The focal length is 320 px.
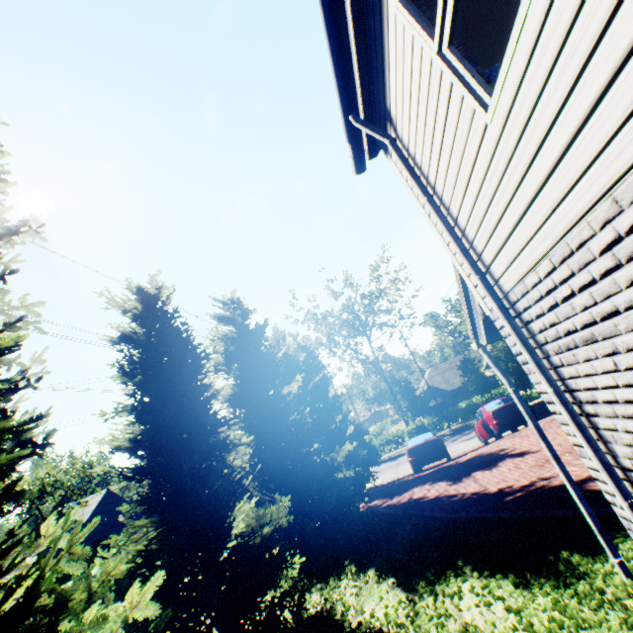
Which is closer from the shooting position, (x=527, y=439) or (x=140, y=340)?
(x=140, y=340)

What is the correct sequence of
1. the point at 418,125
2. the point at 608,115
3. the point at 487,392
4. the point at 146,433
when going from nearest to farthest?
the point at 608,115 < the point at 418,125 < the point at 146,433 < the point at 487,392

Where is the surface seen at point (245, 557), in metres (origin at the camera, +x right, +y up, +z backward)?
(-1.55, -5.28, -6.94)

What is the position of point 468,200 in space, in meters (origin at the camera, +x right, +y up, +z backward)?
(1.51, 1.16, -3.15)

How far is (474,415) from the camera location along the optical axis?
37031mm

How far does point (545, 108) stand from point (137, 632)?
893 centimetres

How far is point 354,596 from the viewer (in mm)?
6820

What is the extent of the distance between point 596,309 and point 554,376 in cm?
122

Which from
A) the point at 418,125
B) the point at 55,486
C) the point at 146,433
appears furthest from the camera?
the point at 55,486

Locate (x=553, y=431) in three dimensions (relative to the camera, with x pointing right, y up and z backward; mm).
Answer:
(7970, -3877, -10648)

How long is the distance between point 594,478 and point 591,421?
0.92 m

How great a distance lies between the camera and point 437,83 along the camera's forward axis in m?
2.74

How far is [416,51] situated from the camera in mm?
2826

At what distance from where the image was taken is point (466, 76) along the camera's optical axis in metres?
2.41

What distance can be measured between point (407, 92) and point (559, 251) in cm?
231

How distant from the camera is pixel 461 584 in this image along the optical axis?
5.38m

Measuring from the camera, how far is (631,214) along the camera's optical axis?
163 cm

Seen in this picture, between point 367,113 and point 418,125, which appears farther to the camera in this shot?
point 367,113

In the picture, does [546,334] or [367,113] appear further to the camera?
[367,113]

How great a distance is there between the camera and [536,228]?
93.6 inches

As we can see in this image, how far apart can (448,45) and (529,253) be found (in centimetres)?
176

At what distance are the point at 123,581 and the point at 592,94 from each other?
8604mm

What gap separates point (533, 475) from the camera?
7.75 meters
